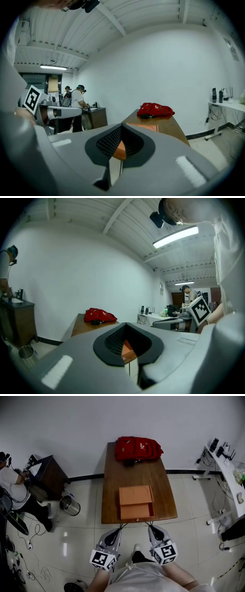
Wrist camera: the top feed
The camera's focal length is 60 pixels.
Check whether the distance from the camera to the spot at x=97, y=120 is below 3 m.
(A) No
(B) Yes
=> B
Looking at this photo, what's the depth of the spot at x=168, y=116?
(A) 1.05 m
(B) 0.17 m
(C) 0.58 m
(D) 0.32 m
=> C
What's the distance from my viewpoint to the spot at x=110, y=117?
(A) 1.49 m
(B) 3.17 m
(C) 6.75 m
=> A
